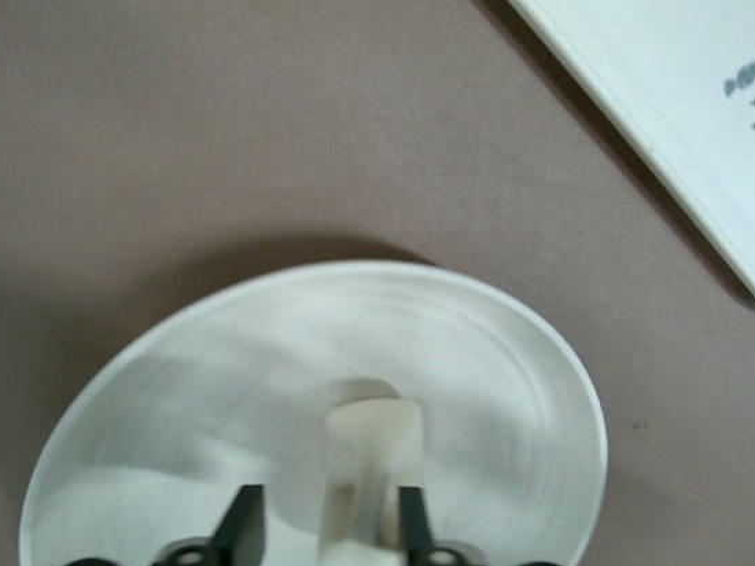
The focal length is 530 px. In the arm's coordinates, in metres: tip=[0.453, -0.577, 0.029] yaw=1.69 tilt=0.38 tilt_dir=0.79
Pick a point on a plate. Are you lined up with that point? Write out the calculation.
Plate: pixel (470, 357)
Where the gripper would land: (329, 536)
Error right in the image ≈ 0.049 m
Error up in the image ≈ 0.049 m
Image right, in the arm's axes = (cos(yaw), sin(yaw)) = (cos(1.69), sin(1.69)) = (-0.119, 0.993)
Image up, in the arm's axes = (-sin(yaw), cos(yaw)) = (-0.993, -0.119)
Move = error right * image right + error up * image up = 0.049 * (-0.119, 0.993) + 0.049 * (-0.993, -0.119) = (-0.054, 0.043) m
Target = tip + move = (0.453, -0.577) + (-0.054, 0.043) = (0.399, -0.534) m
Distance to move = sqrt((-0.054)^2 + 0.043^2) = 0.069 m
Lined up (within 0.02 m)? 0.069 >= 0.02, so no
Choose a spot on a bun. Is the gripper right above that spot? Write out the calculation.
Bun: pixel (365, 476)
Where the gripper would land: (329, 536)
Error right in the image ≈ 0.012 m
Error up in the image ≈ 0.022 m
Image right, in the arm's axes = (cos(yaw), sin(yaw)) = (cos(1.69), sin(1.69)) = (-0.119, 0.993)
Image up, in the arm's axes = (-sin(yaw), cos(yaw)) = (-0.993, -0.119)
Move = error right * image right + error up * image up = 0.012 * (-0.119, 0.993) + 0.022 * (-0.993, -0.119) = (-0.023, 0.009) m
Target = tip + move = (0.453, -0.577) + (-0.023, 0.009) = (0.430, -0.568) m
Distance to move = sqrt((-0.023)^2 + 0.009^2) = 0.025 m
Lined up (within 0.02 m)? 0.025 >= 0.02, so no
